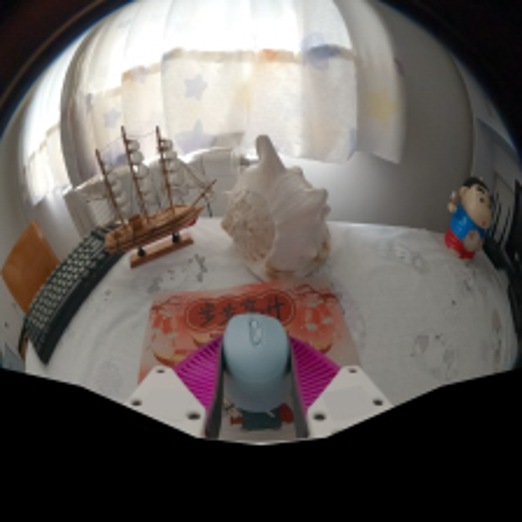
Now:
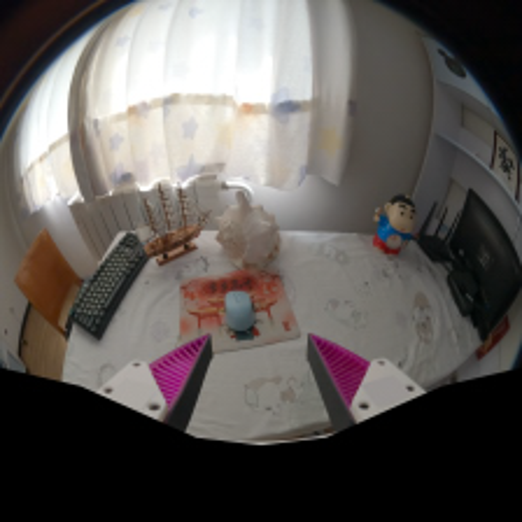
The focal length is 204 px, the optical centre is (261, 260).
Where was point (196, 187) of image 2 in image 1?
[204, 161]
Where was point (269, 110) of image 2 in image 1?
[299, 59]
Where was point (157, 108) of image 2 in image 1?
[157, 73]
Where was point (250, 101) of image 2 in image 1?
[273, 47]
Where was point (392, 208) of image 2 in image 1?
[470, 193]
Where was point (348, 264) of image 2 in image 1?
[429, 273]
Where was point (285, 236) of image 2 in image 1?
[336, 228]
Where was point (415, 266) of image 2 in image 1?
[487, 275]
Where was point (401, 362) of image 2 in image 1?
out of view
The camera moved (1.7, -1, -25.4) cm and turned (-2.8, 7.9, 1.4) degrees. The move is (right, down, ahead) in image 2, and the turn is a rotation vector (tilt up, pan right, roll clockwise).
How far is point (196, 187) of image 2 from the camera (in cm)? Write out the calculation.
Same point in image 1: (204, 161)
Lens distortion: too large to triangulate
Depth ≈ 70.3 cm
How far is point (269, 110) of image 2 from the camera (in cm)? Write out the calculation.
Same point in image 1: (299, 59)
Lens distortion: too large to triangulate
Depth ≈ 51.7 cm
